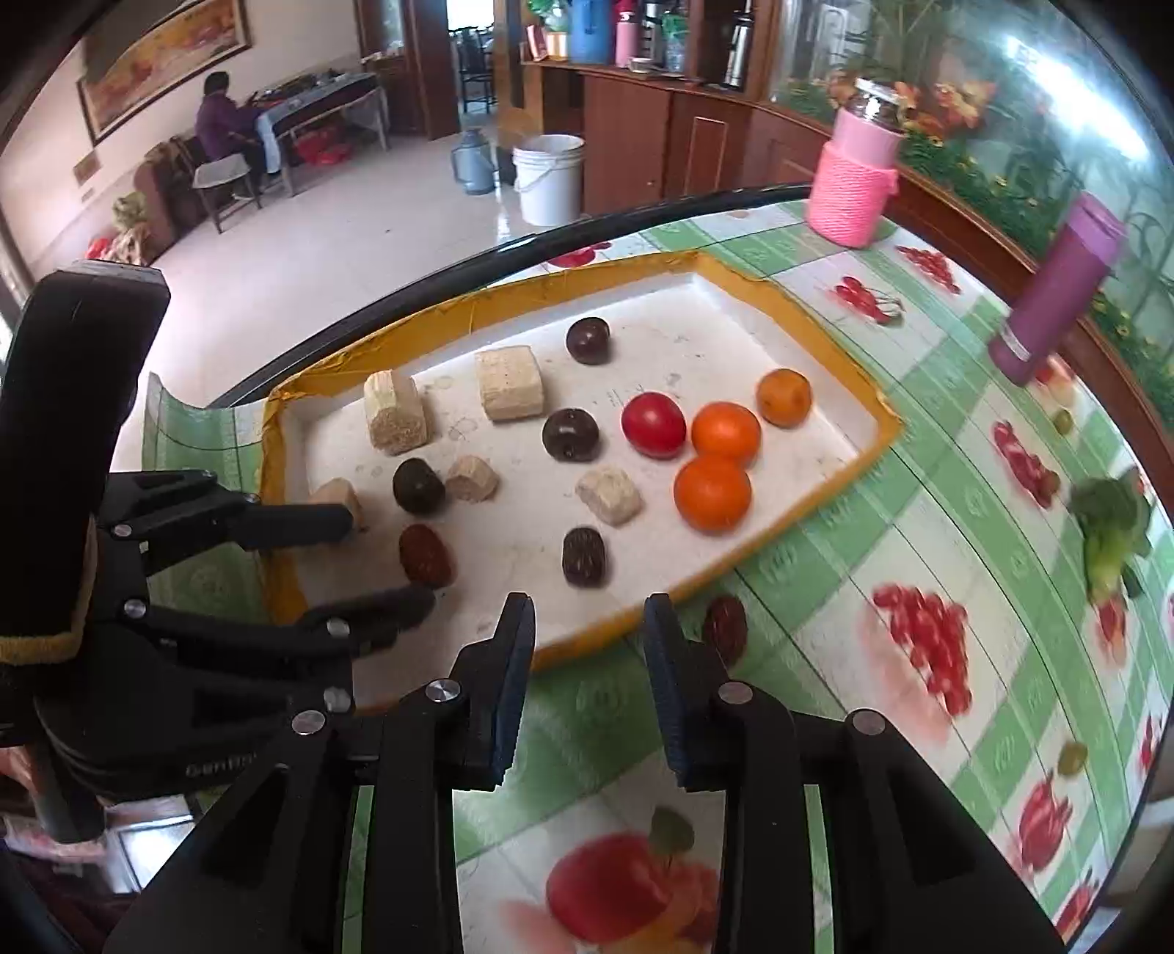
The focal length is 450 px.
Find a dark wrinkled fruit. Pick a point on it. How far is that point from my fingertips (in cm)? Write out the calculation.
Where the fingertips would meet: at (587, 614), depth ≈ 12.9 cm
Dark wrinkled fruit: at (585, 555), depth ≈ 18.3 cm
Ahead = object depth - fingertip depth = 18.3 - 12.9 = 5.4 cm
Right of the fingertips ≈ 0.0 cm
Down from the fingertips ≈ -1.0 cm
Total distance = √(ahead² + right² + down²) = √(5.4² + 0.0² + (-1.0)²) = 5.5 cm
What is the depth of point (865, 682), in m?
0.17
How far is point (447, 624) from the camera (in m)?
0.18
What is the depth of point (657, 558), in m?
0.20
